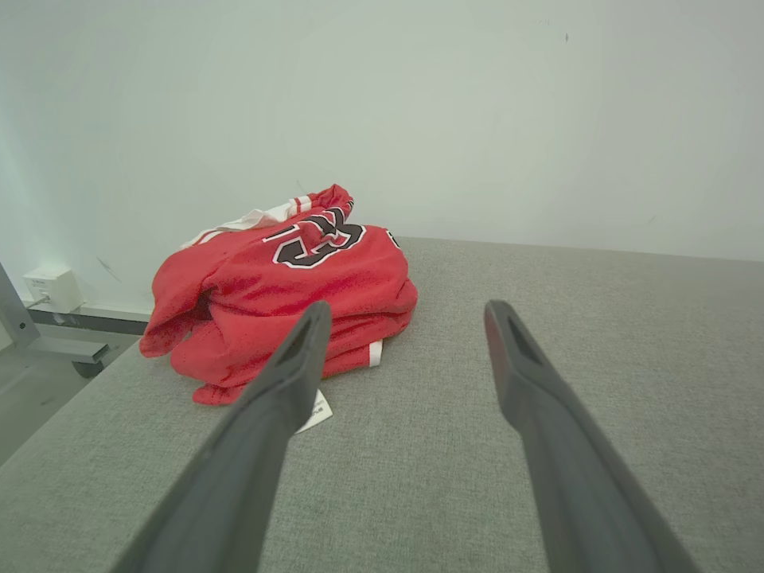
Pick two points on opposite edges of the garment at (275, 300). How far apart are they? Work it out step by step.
Real size ≈ 21.1 cm
Opposite edges: (140, 343), (405, 259)
Size in the image = √((405 - 140)² + (343 - 259)²) = 278 px
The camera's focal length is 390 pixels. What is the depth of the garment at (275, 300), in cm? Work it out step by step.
Depth = focal length × real size / size in the image = 390 × 21.1 / 278 = 29.6 cm
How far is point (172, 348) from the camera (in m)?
0.27
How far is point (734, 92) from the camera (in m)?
0.51
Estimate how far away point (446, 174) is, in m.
0.62
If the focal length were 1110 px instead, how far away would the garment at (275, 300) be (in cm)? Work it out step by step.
Depth = focal length × real size / size in the image = 1110 × 21.1 / 278 = 84.2 cm
